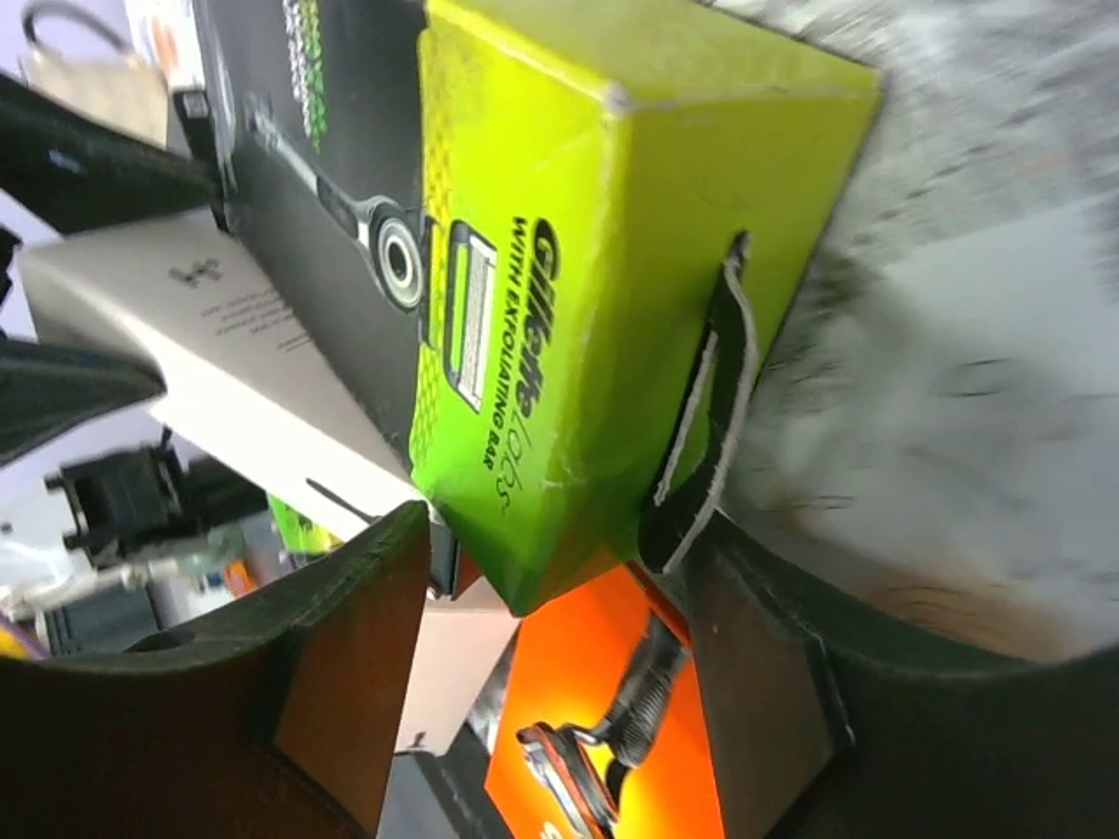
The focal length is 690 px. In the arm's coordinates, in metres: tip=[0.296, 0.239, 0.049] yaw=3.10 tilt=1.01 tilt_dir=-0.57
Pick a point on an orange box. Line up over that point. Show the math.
Orange box: pixel (577, 647)
Spot straight below the gripper: (553, 515)
Offset right in the picture: about -0.009 m, after correcting for the viewing angle (in raw pixels, the point is right of the landing spot)
Offset up in the picture: about -0.051 m
Picture right, in the arm's axes = (cos(yaw), sin(yaw)) = (cos(3.10), sin(3.10)) = (-0.999, 0.042)
Picture up, in the arm's axes = (-sin(yaw), cos(yaw)) = (-0.042, -0.999)
Move = offset right * picture right + offset up * picture up = -0.009 * (-0.999, 0.042) + (-0.051) * (-0.042, -0.999) = (0.011, 0.051) m
New position = tip + move = (0.296, 0.239) + (0.011, 0.051) = (0.307, 0.290) m
Distance to move = sqrt(0.011^2 + 0.051^2) = 0.052 m
Already lined up (within 0.02 m)? 0.052 >= 0.02, so no
